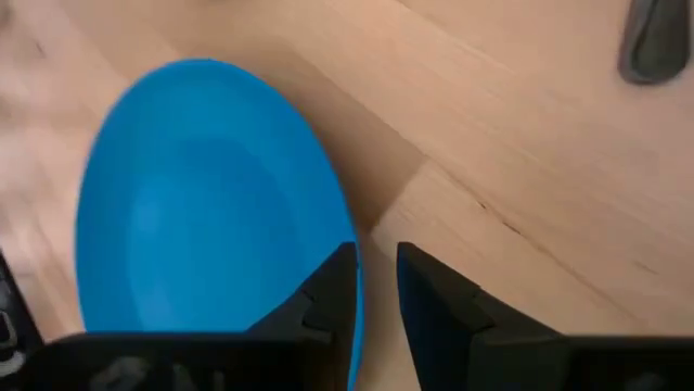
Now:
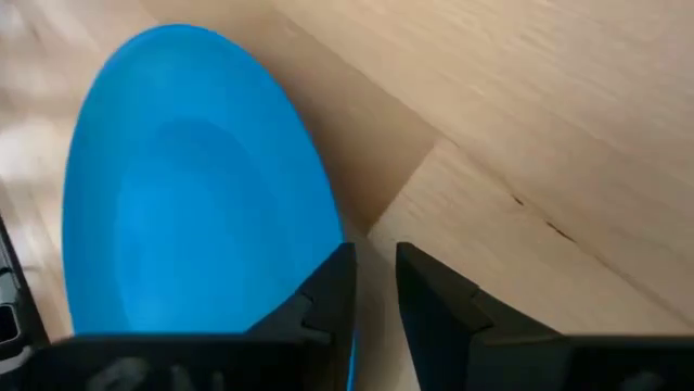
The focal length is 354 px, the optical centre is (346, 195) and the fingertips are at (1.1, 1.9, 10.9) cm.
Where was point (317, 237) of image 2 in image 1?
[327, 238]
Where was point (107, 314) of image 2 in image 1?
[120, 311]
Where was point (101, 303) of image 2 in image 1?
[113, 301]
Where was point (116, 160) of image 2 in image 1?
[134, 169]
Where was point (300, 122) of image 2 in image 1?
[317, 144]
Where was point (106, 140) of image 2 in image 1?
[126, 152]
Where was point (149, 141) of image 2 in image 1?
[169, 154]
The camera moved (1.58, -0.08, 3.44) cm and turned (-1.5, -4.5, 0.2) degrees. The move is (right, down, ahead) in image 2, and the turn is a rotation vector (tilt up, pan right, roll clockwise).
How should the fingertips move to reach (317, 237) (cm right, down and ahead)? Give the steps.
Same point in image 1: (327, 238)
Lens distortion: small
Corrected for the turn = (327, 238) rotated by (1.5, 4.5, -0.2) degrees = (355, 229)
Disparity in x = 355 - 317 = 38 px
Pixels from centre = 355 - 346 = 9 px
Depth = (focal length × move right - pixels from centre × move ahead) / disparity = (354 × 1.58 - 9 × 3.44) / 38 = (559.32 - 30.96) / 38 = 528.36 / 38 = 13.9 cm
Right of the camera = (x - centre x) × depth / focal length = (317 - 346) × 13.9 / 354 = -1.1 cm
Down from the camera = (y - centre y) × depth / focal length = (237 - 195) × 13.9 / 354 = 1.6 cm
From the fingertips = (right, down, depth) - fingertips = (-1.1, 1.6, 13.9) - (1.1, 1.9, 10.9) = (-2.2, -0.3, 3.0) cm
Is that point where the fingertips would close? no
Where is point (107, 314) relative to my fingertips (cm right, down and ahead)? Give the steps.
Same point in image 1: (120, 311)
Lens distortion: small
Corrected for the turn = (120, 311) rotated by (1.5, 4.5, -0.2) degrees = (159, 297)
Disparity in x = 159 - 107 = 52 px
Pixels from centre = 159 - 346 = -187 px
Depth = (focal length × move right - pixels from centre × move ahead) / disparity = (354 × 1.58 - (-187) × 3.44) / 52 = (559.32 - (-643.28)) / 52 = 1202.6 / 52 = 23.1 cm
Right of the camera ≈ -15.8 cm
Down from the camera ≈ 7.9 cm
From the fingertips = (right, down, depth) - fingertips = (-15.8, 7.9, 23.1) - (1.1, 1.9, 10.9) = (-16.9, 6.0, 12.2) cm
Is that point where the fingertips would close? no
